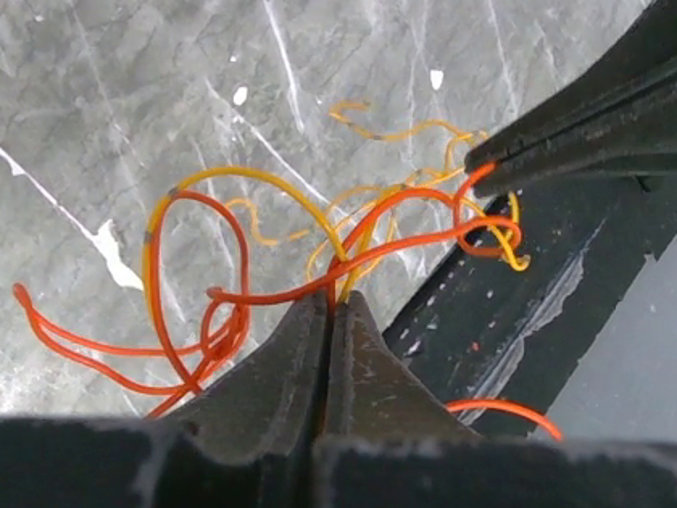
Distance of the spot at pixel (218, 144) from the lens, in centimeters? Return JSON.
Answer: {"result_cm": 29.4}
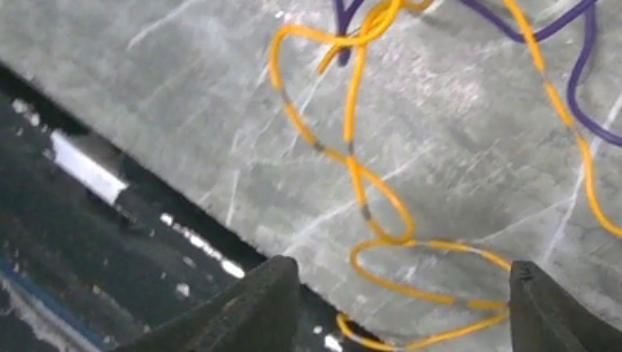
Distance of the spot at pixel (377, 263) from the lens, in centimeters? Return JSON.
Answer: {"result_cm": 18.1}
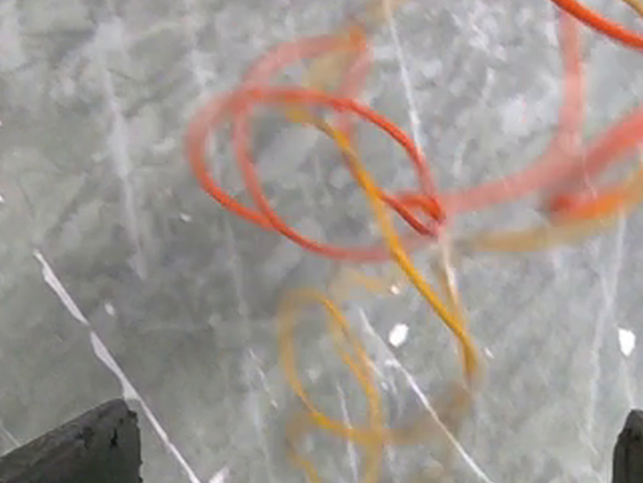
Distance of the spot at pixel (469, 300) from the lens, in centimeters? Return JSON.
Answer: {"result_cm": 31.3}
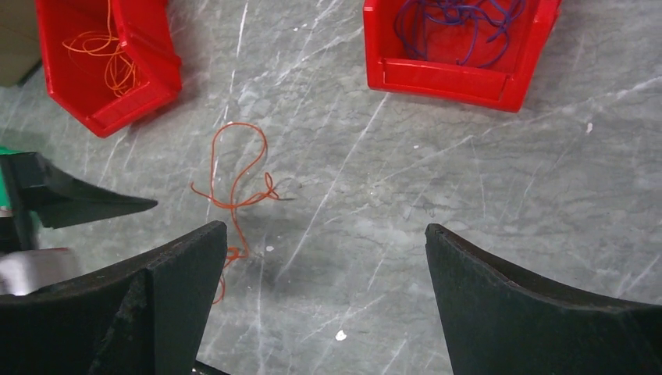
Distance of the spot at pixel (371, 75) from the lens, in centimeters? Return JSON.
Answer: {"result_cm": 27.7}
